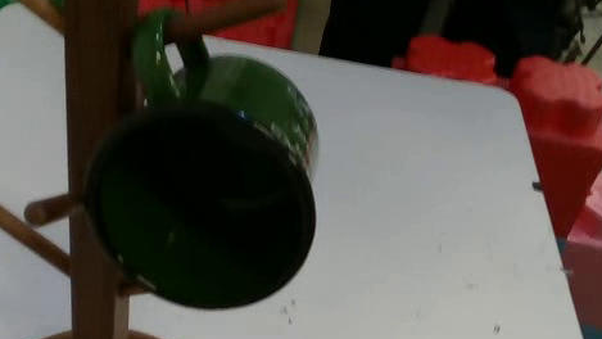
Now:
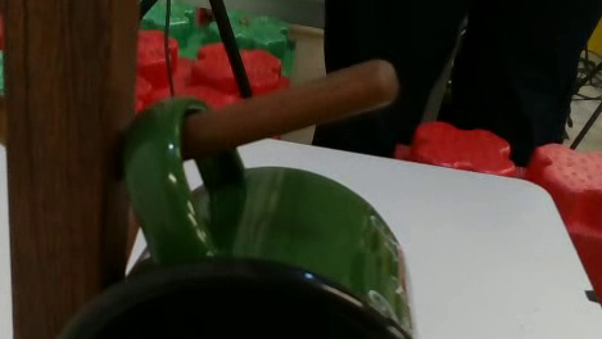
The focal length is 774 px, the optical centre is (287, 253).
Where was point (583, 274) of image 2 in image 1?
[534, 168]
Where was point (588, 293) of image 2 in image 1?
[534, 184]
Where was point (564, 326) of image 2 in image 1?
[508, 209]
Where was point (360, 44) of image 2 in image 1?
out of view
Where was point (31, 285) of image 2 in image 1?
[78, 122]
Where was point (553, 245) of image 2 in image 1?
[512, 144]
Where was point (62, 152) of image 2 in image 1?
[96, 38]
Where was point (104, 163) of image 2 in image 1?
[120, 46]
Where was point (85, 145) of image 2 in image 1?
[109, 35]
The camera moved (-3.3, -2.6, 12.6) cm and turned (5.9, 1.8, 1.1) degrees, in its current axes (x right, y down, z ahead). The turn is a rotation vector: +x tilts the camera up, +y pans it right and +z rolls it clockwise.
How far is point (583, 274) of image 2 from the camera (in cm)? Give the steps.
Same point in image 1: (534, 168)
Lens distortion: small
Without the rotation = (534, 168) rotated by (-5.9, -1.8, -1.1) degrees = (505, 244)
Disparity in x = 505 - 583 = -78 px
Pixels from centre = 505 - 287 = 218 px
Depth = (focal length · move right - pixels from centre · move ahead) / disparity = (774 · (-3.3) - 218 · 12.6) / (-78) = (-2554.2 - 2746.8) / (-78) = -5301 / (-78) = 68.0 cm
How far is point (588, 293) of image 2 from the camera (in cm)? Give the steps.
Same point in image 1: (534, 184)
Lens distortion: small
Without the rotation = (534, 184) rotated by (-5.9, -1.8, -1.1) degrees = (506, 260)
Disparity in x = 506 - 588 = -82 px
Pixels from centre = 506 - 287 = 219 px
Depth = (focal length · move right - pixels from centre · move ahead) / disparity = (774 · (-3.3) - 219 · 12.6) / (-82) = (-2554.2 - 2759.4) / (-82) = -5313.6 / (-82) = 64.8 cm
